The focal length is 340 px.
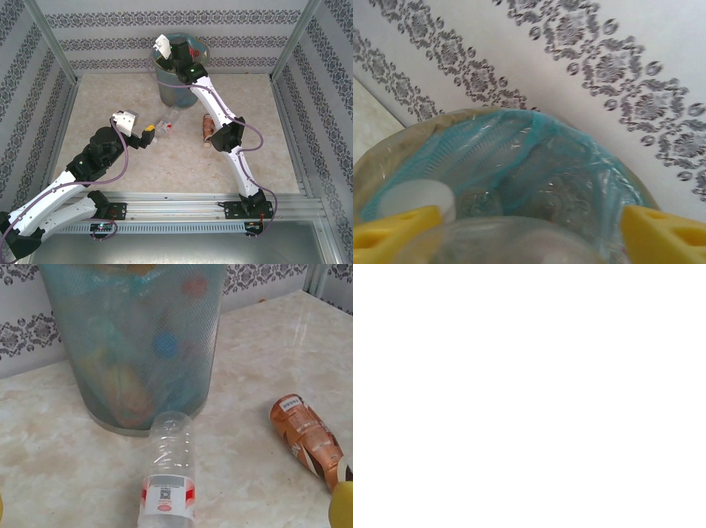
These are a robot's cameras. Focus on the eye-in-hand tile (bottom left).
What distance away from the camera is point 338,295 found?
2.806ft

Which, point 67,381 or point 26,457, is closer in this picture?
point 26,457

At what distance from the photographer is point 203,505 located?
427 mm

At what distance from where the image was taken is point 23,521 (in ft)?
1.346

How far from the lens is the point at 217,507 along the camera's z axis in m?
0.426

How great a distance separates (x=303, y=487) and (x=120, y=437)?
0.862 feet

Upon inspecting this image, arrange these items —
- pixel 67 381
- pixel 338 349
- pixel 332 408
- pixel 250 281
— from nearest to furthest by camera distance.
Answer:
pixel 332 408 < pixel 67 381 < pixel 338 349 < pixel 250 281

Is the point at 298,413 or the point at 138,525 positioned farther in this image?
the point at 298,413

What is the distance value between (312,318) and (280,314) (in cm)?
7.0

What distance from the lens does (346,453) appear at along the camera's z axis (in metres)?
0.485

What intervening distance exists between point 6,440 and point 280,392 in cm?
45.1

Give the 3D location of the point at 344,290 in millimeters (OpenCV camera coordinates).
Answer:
(420, -266, 837)

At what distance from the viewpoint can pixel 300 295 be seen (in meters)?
0.851

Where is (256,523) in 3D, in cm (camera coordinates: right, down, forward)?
(9.4, 15.0, 41.1)

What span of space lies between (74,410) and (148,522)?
0.261m

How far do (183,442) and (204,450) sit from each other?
52mm

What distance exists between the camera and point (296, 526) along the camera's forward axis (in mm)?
407

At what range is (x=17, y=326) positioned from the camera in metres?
0.579

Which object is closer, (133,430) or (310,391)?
(133,430)

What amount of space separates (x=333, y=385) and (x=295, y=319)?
232 millimetres

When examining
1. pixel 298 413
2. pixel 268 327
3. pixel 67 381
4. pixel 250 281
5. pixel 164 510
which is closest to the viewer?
pixel 164 510

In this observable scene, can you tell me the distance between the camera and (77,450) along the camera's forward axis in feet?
1.609

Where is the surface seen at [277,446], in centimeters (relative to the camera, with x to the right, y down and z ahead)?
(14.5, 7.2, 49.5)
